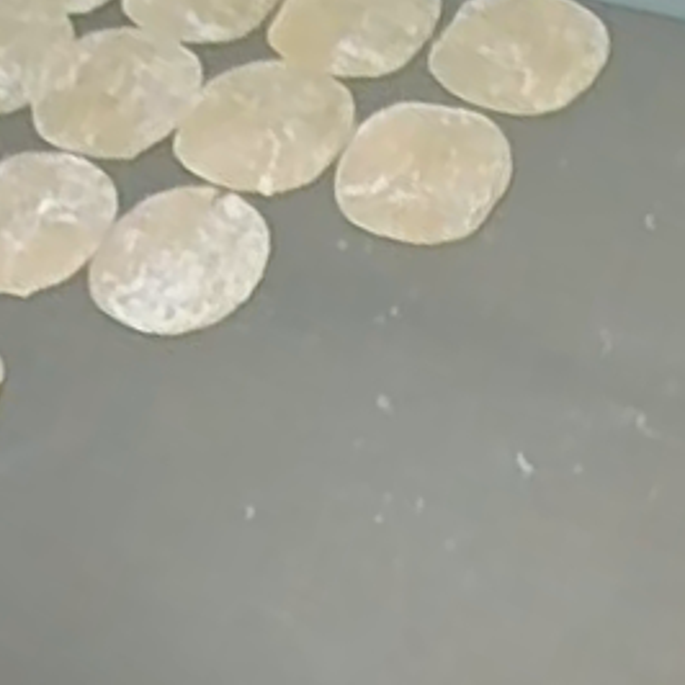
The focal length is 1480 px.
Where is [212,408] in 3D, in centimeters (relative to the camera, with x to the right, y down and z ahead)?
(-5.3, 2.7, 61.0)

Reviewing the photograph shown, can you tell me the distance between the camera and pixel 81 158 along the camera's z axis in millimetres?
695

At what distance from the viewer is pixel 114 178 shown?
2.252 feet

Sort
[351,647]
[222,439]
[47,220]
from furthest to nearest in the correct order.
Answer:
[47,220], [222,439], [351,647]

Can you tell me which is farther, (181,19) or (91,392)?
(181,19)

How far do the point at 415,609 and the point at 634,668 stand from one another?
0.08 meters

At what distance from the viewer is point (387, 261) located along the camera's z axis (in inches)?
25.22

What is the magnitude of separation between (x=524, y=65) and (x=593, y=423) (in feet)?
0.65

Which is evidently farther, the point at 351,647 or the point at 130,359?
the point at 130,359

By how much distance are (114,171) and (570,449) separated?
0.26m

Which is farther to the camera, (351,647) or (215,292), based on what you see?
(215,292)

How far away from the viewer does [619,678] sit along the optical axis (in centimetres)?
52.2

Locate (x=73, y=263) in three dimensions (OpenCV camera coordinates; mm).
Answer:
(-117, -34, 658)

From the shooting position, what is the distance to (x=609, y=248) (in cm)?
62.9

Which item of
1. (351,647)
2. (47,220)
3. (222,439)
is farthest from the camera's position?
(47,220)

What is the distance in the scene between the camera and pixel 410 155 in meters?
0.67

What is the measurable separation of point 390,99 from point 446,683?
0.942 ft

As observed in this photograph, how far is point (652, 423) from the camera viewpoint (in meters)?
0.58

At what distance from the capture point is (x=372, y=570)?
0.56 metres

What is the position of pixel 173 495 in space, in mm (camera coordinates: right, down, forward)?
(-66, 61, 591)

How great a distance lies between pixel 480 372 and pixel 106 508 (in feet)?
0.52

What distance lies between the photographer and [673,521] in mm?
550

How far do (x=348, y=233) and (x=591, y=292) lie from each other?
0.360ft
